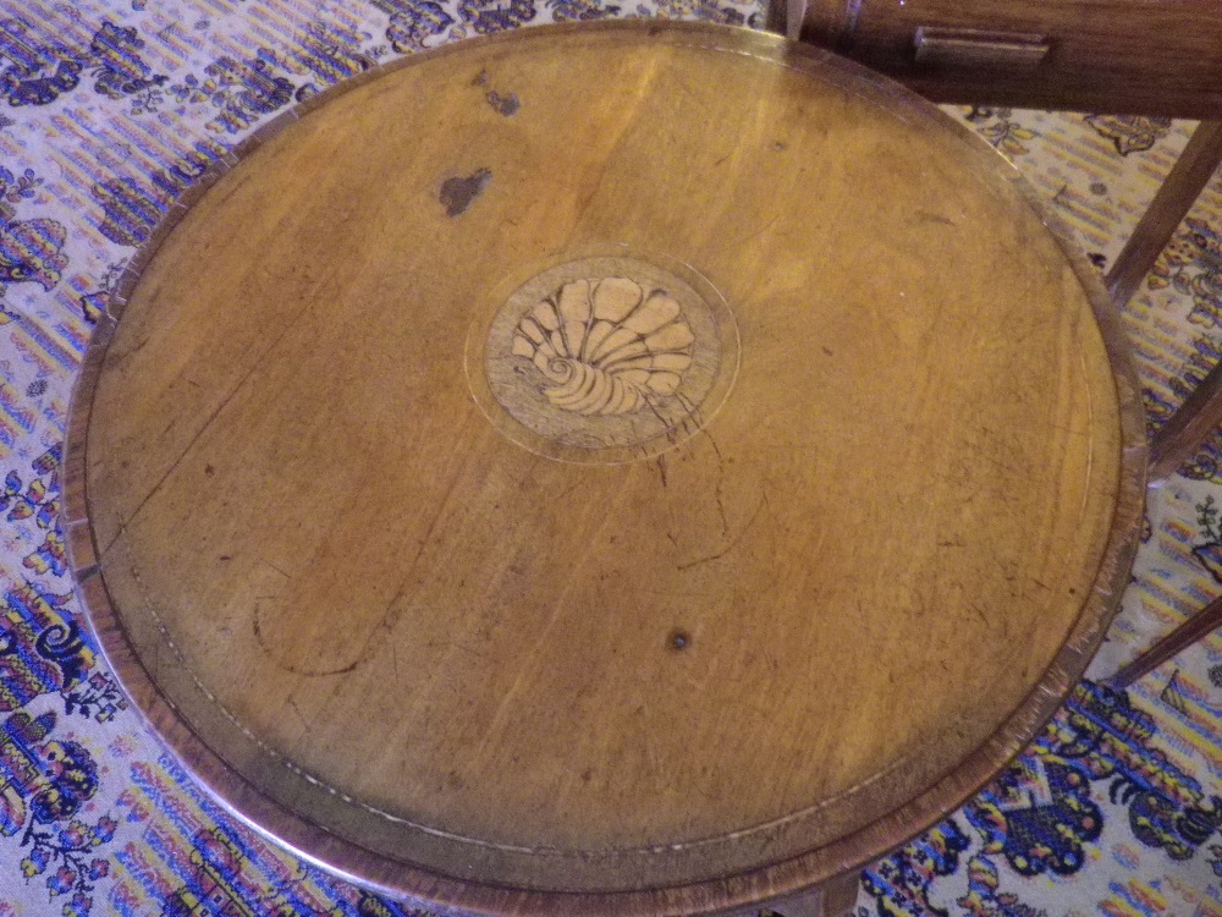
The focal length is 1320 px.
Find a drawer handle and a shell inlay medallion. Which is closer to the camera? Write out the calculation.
Drawer handle: pixel (979, 48), depth ≈ 78.2 cm
Shell inlay medallion: pixel (605, 358), depth ≈ 69.1 cm
Comparison: 69.1 < 78.2
Answer: shell inlay medallion
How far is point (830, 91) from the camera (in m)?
0.76
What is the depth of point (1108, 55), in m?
0.79
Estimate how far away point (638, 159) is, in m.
0.74
